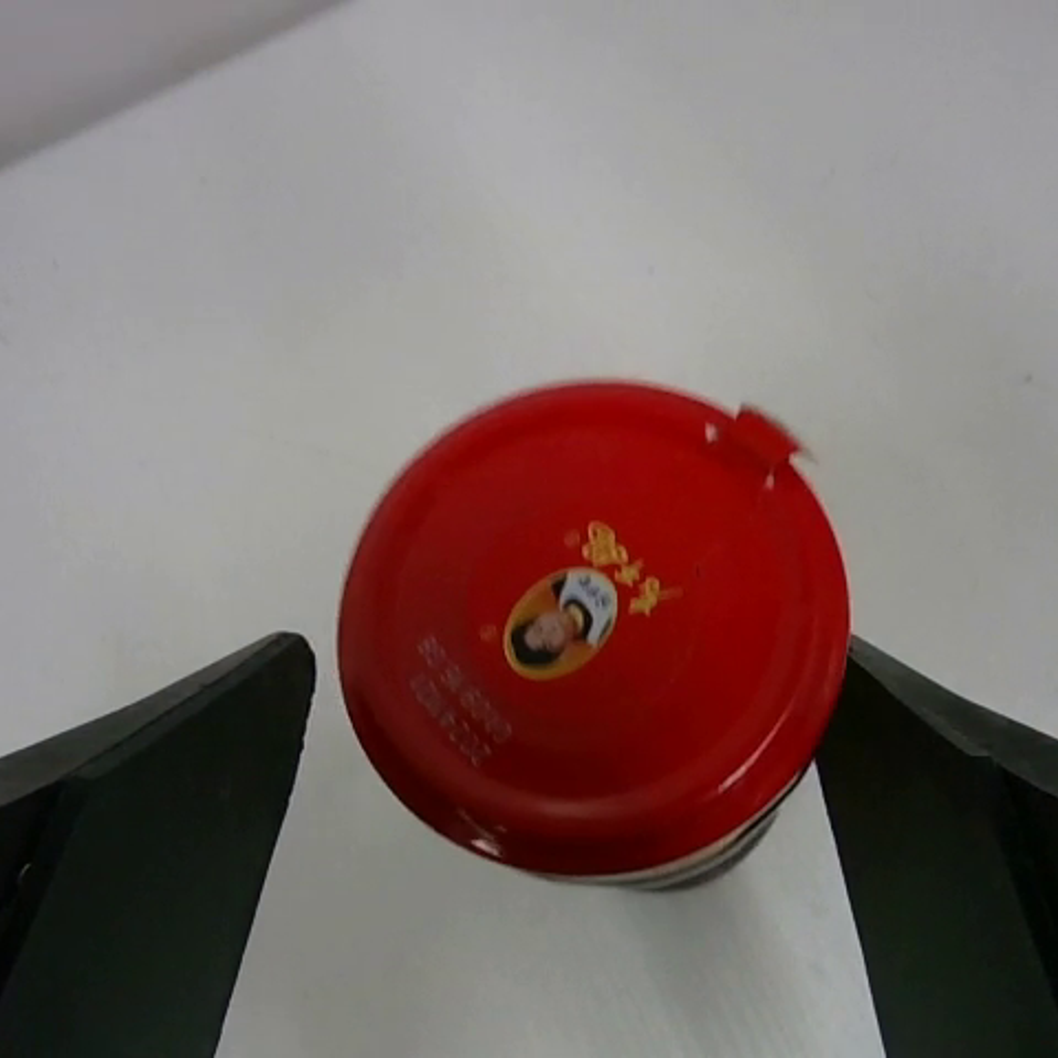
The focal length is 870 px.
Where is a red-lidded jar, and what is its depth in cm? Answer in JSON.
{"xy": [594, 629], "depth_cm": 10.6}
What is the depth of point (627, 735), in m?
0.100
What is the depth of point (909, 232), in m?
0.283
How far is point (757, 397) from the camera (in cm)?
26.8
